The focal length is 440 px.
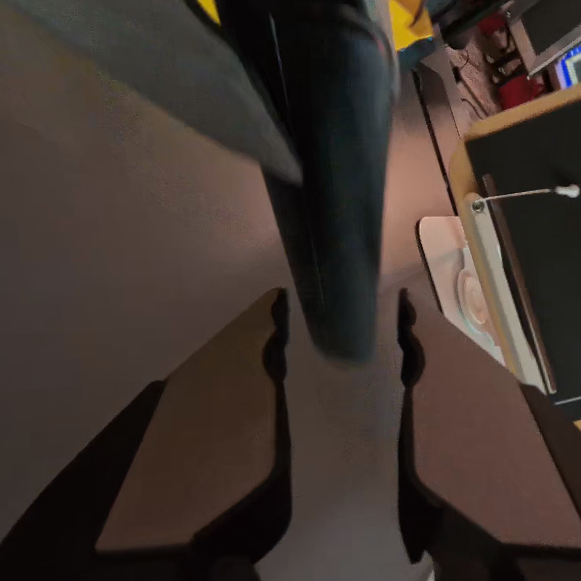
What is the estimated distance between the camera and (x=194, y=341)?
260mm

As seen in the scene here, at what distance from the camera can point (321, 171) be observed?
0.10 m

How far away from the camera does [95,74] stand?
27.3 centimetres

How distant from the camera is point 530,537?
0.185 feet

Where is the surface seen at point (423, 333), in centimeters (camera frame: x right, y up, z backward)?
(3.4, -1.2, -10.6)

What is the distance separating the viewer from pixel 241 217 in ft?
1.04

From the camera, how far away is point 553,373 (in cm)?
38.3

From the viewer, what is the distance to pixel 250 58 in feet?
0.30

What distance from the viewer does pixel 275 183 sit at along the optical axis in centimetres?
11.0

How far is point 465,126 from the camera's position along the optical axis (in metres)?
0.71
